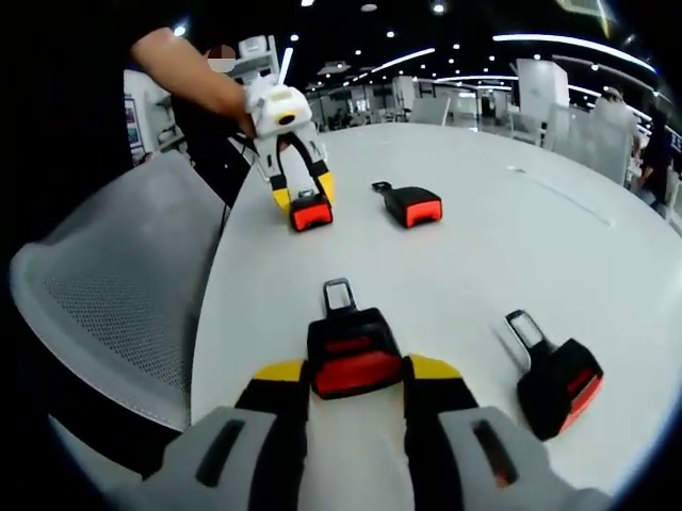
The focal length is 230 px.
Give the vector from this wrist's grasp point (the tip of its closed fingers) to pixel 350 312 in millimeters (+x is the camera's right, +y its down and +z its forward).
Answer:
(-4, -25, 30)

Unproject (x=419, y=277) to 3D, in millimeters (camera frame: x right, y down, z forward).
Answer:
(58, 14, 179)

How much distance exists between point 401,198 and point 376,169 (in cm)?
24.2

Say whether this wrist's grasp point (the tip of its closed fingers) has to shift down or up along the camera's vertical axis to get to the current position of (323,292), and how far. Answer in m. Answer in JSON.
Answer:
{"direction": "up", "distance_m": 0.036}

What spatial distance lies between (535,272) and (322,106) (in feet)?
22.655

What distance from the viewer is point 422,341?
0.435ft

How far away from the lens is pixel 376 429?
0.306ft

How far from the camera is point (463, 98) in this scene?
4451mm

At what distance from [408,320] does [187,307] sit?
9.03 inches

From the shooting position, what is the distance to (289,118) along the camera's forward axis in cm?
22.6

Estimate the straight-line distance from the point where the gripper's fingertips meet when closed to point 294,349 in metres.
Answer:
0.046

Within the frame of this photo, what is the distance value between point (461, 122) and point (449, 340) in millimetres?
6614

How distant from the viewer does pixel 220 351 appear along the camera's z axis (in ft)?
0.480

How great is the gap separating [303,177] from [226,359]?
449mm

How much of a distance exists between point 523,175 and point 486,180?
139 mm

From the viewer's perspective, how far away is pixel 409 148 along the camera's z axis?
23.82 inches

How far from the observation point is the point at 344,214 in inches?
11.57

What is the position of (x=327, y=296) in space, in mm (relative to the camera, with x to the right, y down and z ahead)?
(-17, 28, 172)

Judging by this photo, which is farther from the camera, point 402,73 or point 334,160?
point 402,73

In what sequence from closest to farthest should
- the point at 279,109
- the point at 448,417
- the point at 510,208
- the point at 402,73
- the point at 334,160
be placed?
the point at 448,417, the point at 279,109, the point at 510,208, the point at 334,160, the point at 402,73

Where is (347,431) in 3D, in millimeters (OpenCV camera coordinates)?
(-1, 92, 94)

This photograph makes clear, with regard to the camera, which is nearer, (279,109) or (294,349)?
(294,349)

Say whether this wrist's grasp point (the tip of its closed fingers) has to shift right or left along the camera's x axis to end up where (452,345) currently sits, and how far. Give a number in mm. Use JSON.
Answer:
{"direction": "right", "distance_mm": 61}

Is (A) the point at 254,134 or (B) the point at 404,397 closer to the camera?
(B) the point at 404,397

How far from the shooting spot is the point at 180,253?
0.770ft

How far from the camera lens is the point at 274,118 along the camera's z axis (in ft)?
0.709

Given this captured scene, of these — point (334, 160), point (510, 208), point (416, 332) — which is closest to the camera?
point (416, 332)
